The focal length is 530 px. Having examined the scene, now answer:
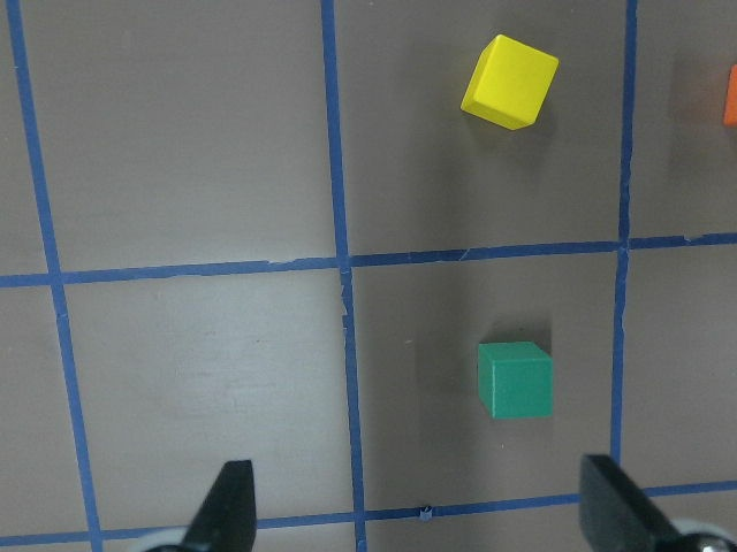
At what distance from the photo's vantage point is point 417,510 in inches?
19.48

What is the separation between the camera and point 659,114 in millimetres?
444

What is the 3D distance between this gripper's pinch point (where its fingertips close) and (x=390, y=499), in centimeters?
36.3

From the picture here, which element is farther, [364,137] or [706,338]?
[706,338]

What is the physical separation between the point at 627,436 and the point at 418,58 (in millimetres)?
385

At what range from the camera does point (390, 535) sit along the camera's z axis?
49.9 cm

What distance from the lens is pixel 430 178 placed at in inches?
17.46

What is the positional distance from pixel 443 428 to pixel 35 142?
0.416 meters

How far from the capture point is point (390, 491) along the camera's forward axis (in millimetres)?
491

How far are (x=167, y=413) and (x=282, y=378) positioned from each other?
0.105 metres

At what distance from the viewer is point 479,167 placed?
0.444 metres

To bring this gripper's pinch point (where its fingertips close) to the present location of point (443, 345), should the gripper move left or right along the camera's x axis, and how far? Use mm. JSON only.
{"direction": "right", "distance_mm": 51}

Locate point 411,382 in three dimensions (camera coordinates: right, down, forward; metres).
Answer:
(0.036, 0.093, 0.474)

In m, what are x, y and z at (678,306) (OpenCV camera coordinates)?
(0.273, 0.025, 0.474)

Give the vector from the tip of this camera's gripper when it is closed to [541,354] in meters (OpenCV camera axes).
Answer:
(0.126, 0.005, 0.274)

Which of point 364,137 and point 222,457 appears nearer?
point 364,137

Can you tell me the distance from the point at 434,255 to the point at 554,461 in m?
0.225

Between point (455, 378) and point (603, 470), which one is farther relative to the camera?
point (455, 378)

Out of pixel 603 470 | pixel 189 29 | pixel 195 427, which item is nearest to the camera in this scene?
pixel 603 470

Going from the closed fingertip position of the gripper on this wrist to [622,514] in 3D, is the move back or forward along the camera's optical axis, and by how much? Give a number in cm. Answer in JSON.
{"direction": "back", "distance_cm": 4.1}

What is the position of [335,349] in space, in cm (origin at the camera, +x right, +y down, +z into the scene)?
(-3.1, 6.2, 46.5)

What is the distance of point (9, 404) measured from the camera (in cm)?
45.8

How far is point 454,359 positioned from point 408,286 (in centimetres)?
7.8

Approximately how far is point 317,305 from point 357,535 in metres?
0.223

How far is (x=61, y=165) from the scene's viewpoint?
42.6 cm

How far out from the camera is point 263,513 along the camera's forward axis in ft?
1.602

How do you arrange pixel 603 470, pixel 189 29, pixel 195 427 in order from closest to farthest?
1. pixel 603 470
2. pixel 189 29
3. pixel 195 427
